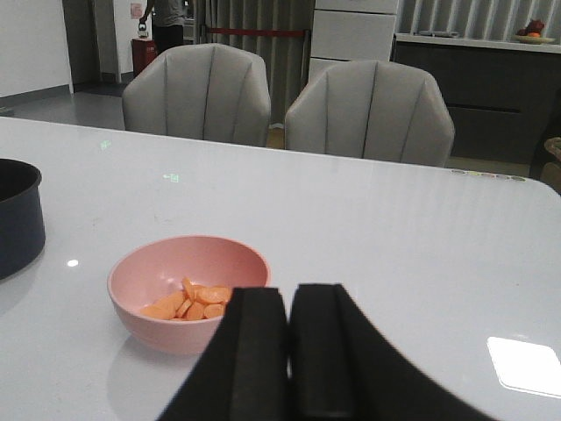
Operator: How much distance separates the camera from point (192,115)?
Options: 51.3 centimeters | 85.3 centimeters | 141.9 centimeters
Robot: 141.9 centimeters
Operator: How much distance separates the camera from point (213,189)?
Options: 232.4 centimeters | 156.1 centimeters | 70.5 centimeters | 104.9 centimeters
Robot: 70.5 centimeters
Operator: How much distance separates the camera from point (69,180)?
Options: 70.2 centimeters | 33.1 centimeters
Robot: 70.2 centimeters
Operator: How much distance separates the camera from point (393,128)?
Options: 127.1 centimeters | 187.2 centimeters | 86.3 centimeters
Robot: 127.1 centimeters
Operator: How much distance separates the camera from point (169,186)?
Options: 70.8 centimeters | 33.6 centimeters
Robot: 70.8 centimeters
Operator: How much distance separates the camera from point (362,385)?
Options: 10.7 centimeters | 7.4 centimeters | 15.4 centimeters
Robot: 7.4 centimeters
